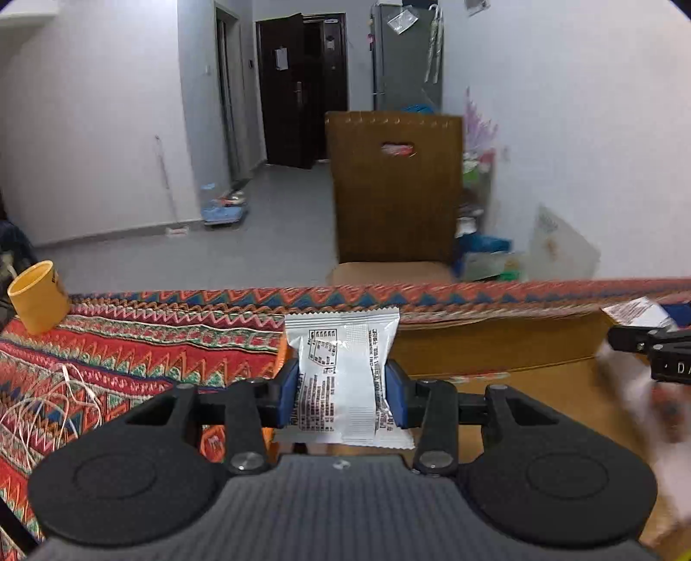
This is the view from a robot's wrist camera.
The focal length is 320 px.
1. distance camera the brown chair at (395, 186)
about 869 mm
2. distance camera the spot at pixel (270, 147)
about 3934 mm
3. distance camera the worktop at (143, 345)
about 306 mm
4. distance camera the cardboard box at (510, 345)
about 243 mm
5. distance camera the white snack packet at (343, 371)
about 133 mm
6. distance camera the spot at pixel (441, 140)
about 819 mm
